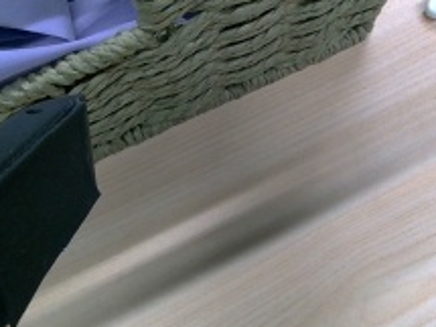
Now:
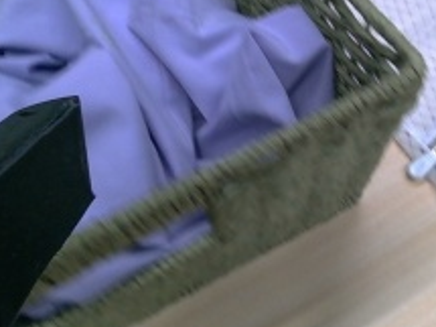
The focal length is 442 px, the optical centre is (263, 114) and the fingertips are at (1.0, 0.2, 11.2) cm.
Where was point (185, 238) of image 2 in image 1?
[101, 34]
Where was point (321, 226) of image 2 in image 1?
[314, 66]
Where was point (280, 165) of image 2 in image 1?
out of view
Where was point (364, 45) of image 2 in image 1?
out of view
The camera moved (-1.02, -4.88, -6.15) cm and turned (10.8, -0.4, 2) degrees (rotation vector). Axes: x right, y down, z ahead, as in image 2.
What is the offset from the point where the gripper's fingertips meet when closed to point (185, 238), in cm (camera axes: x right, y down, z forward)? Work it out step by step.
Match in image 1: (101, 34)
Lens distortion: small
With the camera's turn undone = (101, 34) rotated by (-10.8, 0.4, -2) degrees = (106, 124)
Shift in y = 124 - 238 = -114 px
Pixels from centre = 124 - 114 = 10 px
Depth = (focal length × move down - pixels from centre × move ahead) / shift = (442 × (-4.88) - 10 × (-6.15)) / (-114) = (-2156.96 - (-61.5)) / (-114) = -2095.46 / (-114) = 18.4 cm
Right of the camera = (x - centre x) × depth / focal length = (185 - 263) × 18.4 / 442 = -3.2 cm
Down from the camera = (y - centre y) × depth / focal length = (238 - 114) × 18.4 / 442 = 5.2 cm
Offset = (right, down, depth) - fingertips = (-3.2, 5.2, 18.4) - (1.0, 0.2, 11.2) = (-4.2, 5.0, 7.2) cm
Between the fingers? no
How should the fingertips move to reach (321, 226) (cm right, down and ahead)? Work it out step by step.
Match in image 1: (314, 66)
Lens distortion: small
With the camera's turn undone = (314, 66) rotated by (-10.8, 0.4, -2) degrees = (317, 148)
Shift in y = 148 - 226 = -78 px
Pixels from centre = 148 - 114 = 34 px
Depth = (focal length × move down - pixels from centre × move ahead) / shift = (442 × (-4.88) - 34 × (-6.15)) / (-78) = (-2156.96 - (-209.1)) / (-78) = -1947.86 / (-78) = 25.0 cm
Right of the camera = (x - centre x) × depth / focal length = (321 - 263) × 25.0 / 442 = 3.3 cm
Down from the camera = (y - centre y) × depth / focal length = (226 - 114) × 25.0 / 442 = 6.3 cm
Offset = (right, down, depth) - fingertips = (3.3, 6.3, 25.0) - (1.0, 0.2, 11.2) = (2.3, 6.1, 13.8) cm
Between the fingers? no
